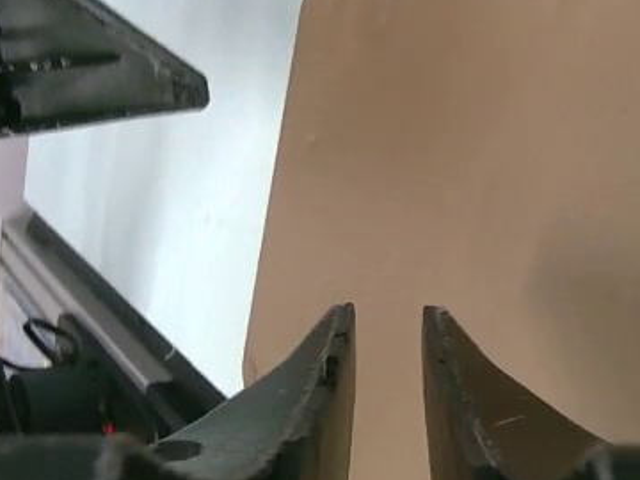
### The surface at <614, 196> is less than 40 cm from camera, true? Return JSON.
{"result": true}

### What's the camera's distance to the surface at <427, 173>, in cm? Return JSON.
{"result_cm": 20.8}

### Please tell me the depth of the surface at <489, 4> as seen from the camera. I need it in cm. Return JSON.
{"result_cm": 18.9}

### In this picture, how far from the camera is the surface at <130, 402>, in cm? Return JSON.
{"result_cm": 51.0}

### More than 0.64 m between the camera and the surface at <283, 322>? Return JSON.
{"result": false}

